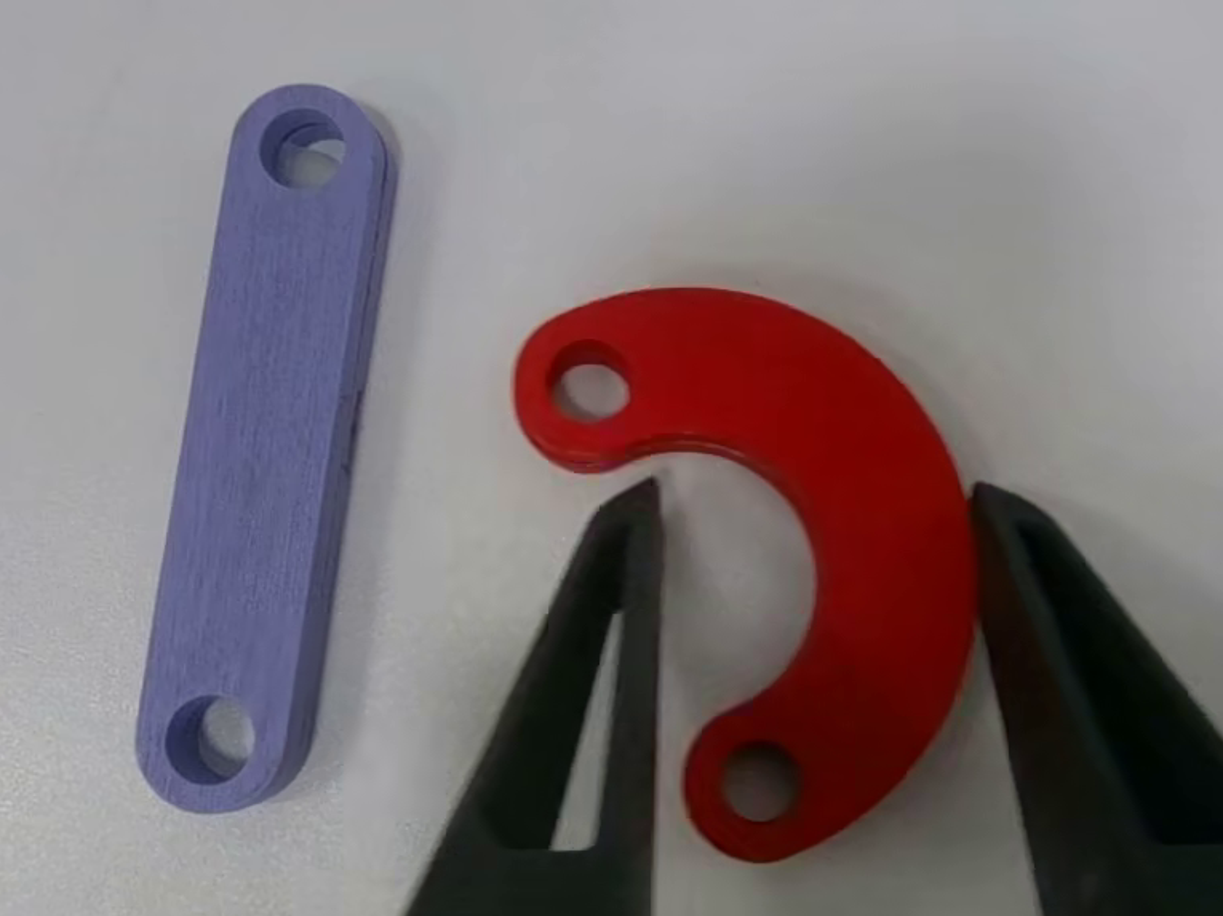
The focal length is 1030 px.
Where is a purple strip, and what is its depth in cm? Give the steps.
Pixel: (267, 450)
Edges: (212, 812), (324, 87)
Size in the image = sqrt((324 - 212)^2 + (812 - 87)^2) = 734 px
True size ≈ 8.8 cm
Distance = focal length * true size / size in the image = 1030 * 8.8 / 734 = 12.3 cm
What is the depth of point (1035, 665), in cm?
9.7
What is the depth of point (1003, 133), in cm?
13.4
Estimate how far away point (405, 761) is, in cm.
12.5
